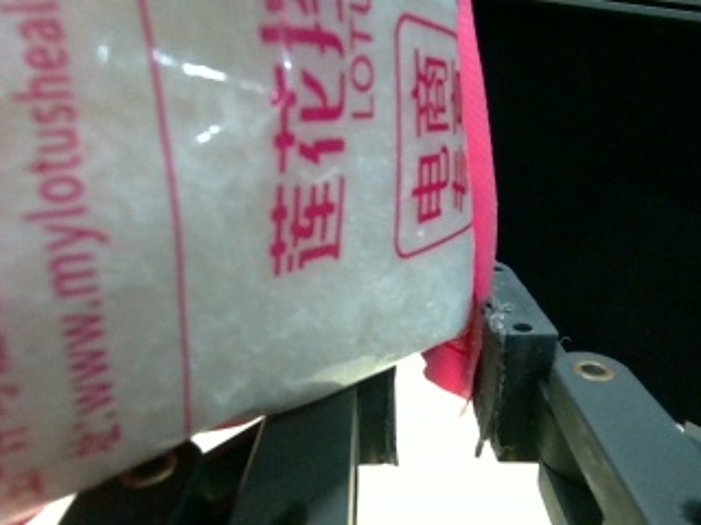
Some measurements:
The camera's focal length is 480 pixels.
Query: What's the as-the-crow-flies distance from the point at x=305, y=475 to the bag at x=196, y=219, in cm? Roughly is fine.
Result: My estimate is 3 cm.
Query: distance from camera to the bag at x=196, y=219, in cm? Roughly is fine.
Result: That's 5 cm.
Query: Distance of the point at x=31, y=62 from the lens, in cm? Roughly is fine.
Result: Looks like 4 cm.
Query: Is the point at x=386, y=296 nearer to the camera than the point at x=163, y=112, or the other way round?
Result: The point at x=163, y=112 is closer.
Query: How far back from the lens is the point at x=132, y=493, in cm? Roughly is fine.
Result: Around 5 cm.
Query: What's the camera's distance to the point at x=211, y=206, in cm? Roughly is fine.
Result: Looks like 5 cm.
Query: Based on this photo, what's the distance between the point at x=47, y=432 and the point at x=211, y=206, in cm? Roughly is fine.
Result: They're about 3 cm apart.
